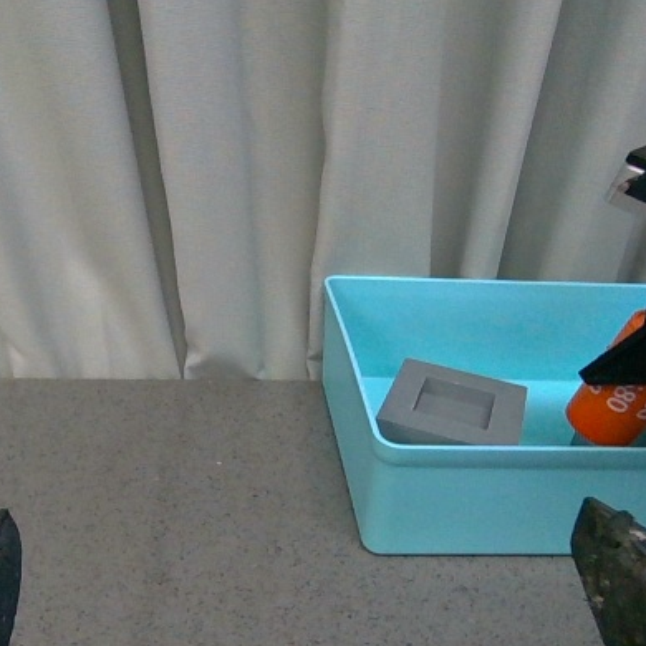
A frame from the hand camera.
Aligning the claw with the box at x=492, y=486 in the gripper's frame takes 0.153m right and 0.178m down.
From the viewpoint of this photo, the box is 0.402m away.
